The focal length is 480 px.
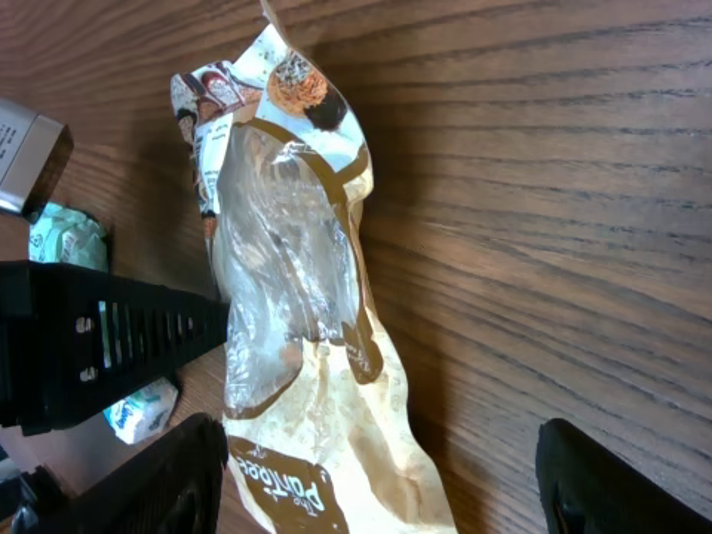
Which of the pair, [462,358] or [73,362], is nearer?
[462,358]

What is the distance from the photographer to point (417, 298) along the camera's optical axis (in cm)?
17.4

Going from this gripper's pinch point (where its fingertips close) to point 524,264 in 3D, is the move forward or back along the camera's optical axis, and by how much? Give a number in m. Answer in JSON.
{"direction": "forward", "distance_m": 0.050}

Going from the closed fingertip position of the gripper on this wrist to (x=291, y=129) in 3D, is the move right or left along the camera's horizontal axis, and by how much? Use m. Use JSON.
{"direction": "left", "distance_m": 0.027}

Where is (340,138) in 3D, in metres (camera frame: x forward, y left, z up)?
(0.145, 0.004, 0.039)

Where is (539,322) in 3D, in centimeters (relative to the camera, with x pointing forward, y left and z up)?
(14.5, -5.7, -1.7)

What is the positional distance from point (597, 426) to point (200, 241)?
0.673ft

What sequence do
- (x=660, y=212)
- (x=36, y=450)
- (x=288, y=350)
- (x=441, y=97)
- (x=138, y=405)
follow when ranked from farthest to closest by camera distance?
(x=36, y=450)
(x=138, y=405)
(x=288, y=350)
(x=441, y=97)
(x=660, y=212)

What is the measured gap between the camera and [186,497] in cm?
7.7

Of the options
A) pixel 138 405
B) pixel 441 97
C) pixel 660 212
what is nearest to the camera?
pixel 660 212

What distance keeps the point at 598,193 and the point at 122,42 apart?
267 mm

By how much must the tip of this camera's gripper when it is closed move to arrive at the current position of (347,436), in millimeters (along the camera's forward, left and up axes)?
(80, 9, -27)

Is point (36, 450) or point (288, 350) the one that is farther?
point (36, 450)

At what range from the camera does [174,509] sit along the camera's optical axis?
0.243ft

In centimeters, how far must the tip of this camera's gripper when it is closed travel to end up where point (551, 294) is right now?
7.5

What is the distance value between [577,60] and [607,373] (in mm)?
88

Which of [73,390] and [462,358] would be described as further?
[73,390]

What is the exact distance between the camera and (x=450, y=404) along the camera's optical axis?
0.174 meters

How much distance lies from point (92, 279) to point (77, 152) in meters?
0.184

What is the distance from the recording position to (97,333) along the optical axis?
203 mm

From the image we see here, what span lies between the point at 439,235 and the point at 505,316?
1.37 inches

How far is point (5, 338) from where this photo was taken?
173mm

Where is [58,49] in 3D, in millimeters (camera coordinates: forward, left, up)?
(328, 195, 143)

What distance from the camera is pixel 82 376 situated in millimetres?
198

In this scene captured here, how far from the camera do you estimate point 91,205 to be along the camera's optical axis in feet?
1.122

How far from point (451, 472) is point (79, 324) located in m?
0.156

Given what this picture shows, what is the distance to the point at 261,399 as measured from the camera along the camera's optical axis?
0.201m
